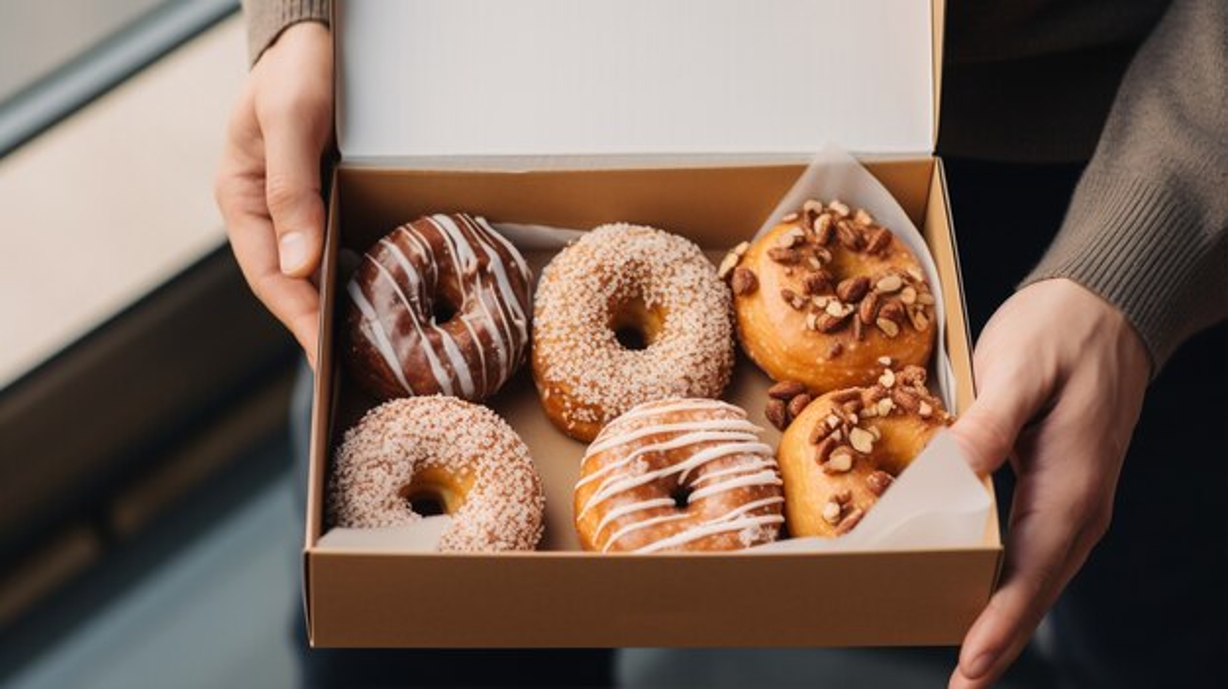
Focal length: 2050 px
Planning a pinch grasp on the cinnamon sugar donut seen at (636,305): how wide is it in centimeters? 8.5 cm
Camera distance of the cinnamon sugar donut seen at (636,305) in centimeters? 84.5 cm
